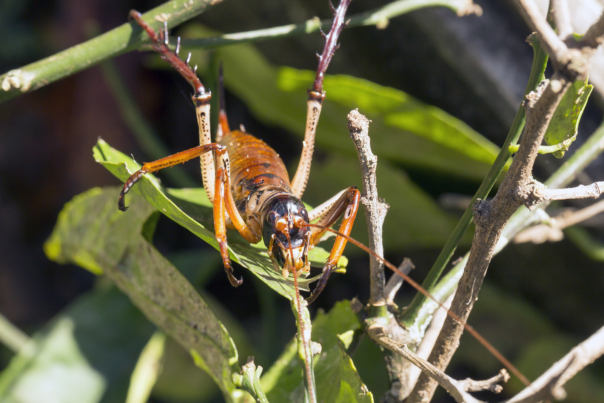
Q: Let me know the length of the lichen-covered branch seen at (370, 203). I need it in centimetres. No need to be exact.
A: Judging from the image, the lichen-covered branch seen at (370, 203) is about 4 cm long.
Q: camera to the lichen-covered branch seen at (370, 203) distance pls
I need it in centimetres. No need to be exact.
A: The camera is separated from the lichen-covered branch seen at (370, 203) by 10 cm.
